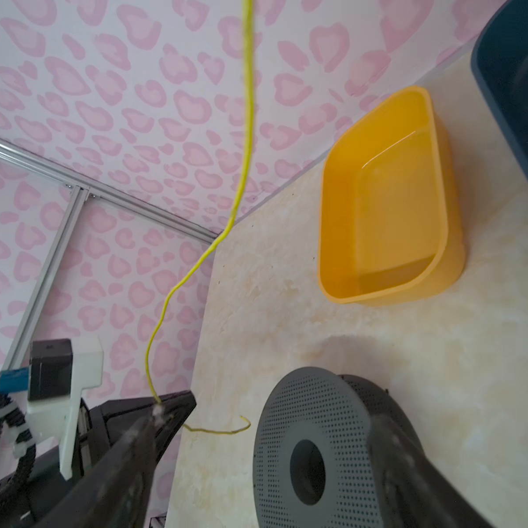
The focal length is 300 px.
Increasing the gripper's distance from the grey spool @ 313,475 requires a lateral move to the left.
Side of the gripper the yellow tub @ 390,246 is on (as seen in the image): right
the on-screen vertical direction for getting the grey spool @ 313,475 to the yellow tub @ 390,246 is up
